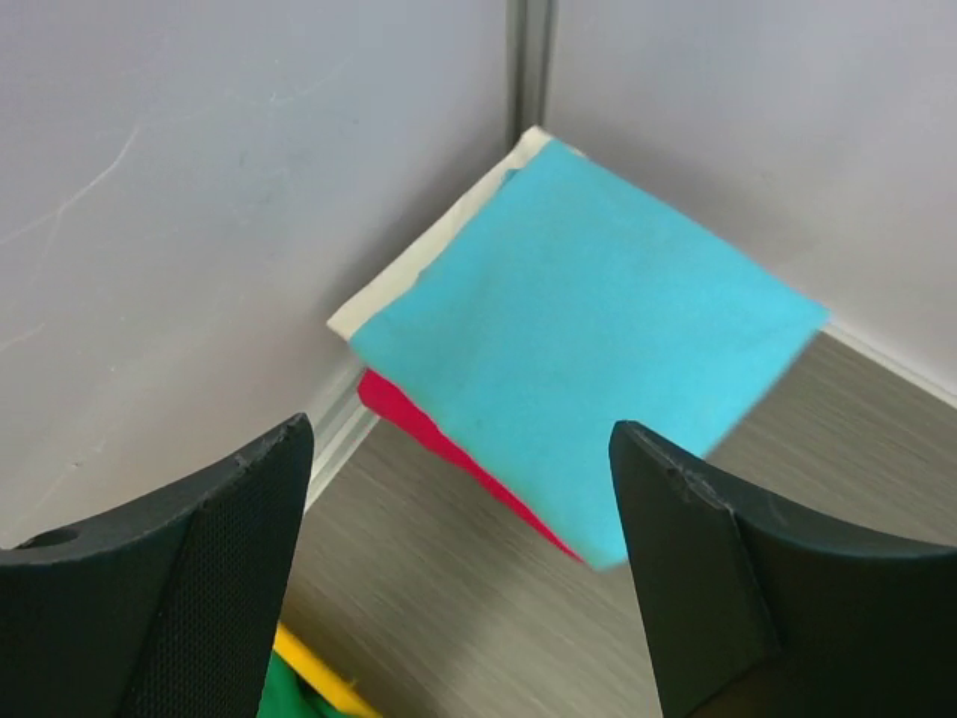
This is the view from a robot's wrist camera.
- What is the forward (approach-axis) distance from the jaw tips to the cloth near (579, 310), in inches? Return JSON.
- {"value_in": 8}
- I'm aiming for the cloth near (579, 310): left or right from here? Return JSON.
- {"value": "right"}
